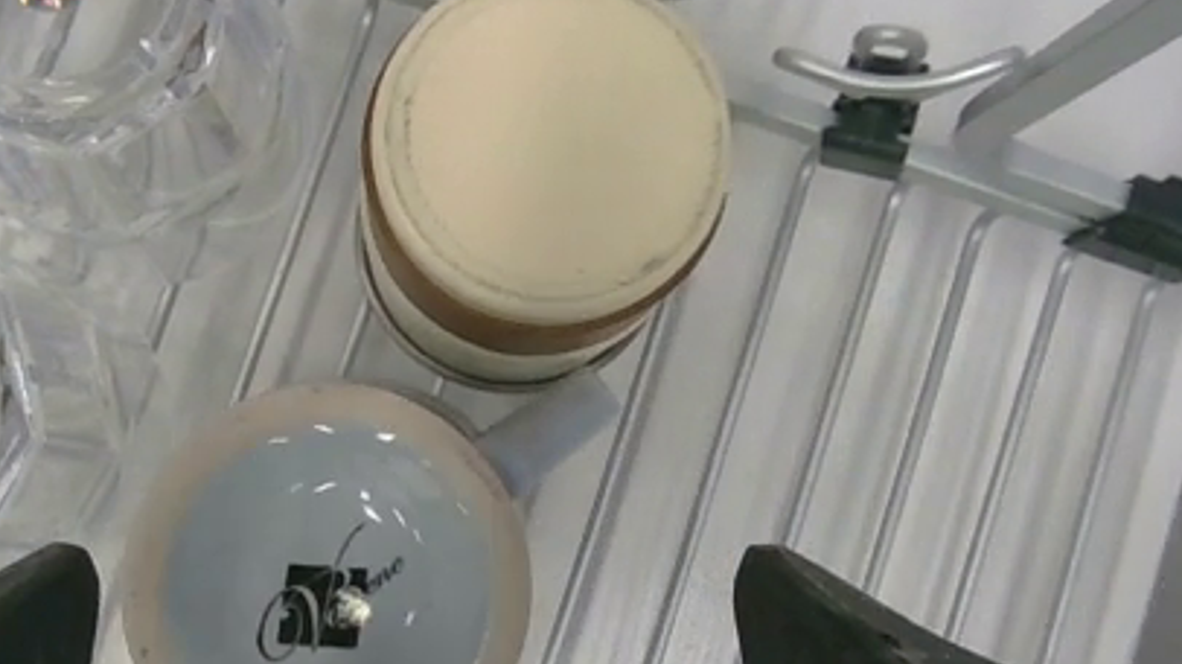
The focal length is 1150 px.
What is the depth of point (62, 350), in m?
0.204
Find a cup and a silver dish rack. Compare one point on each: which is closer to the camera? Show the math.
Cup: pixel (330, 575), depth ≈ 19.2 cm
Silver dish rack: pixel (1087, 461), depth ≈ 32.7 cm
Comparison: 19.2 < 32.7
Answer: cup
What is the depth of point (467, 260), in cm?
20.0
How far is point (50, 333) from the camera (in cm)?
20.2
